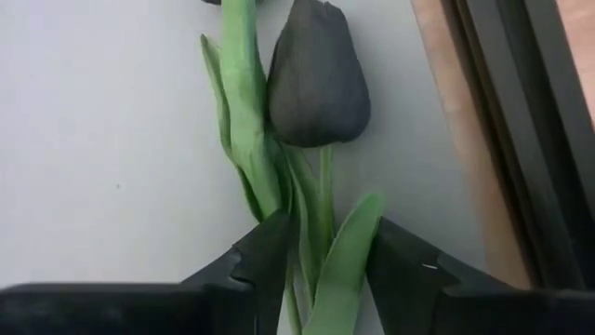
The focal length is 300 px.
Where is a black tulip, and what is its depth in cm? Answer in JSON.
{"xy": [319, 98], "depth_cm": 8.3}
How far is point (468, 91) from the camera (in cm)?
9.0
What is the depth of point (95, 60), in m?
0.132
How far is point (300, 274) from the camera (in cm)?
10.8
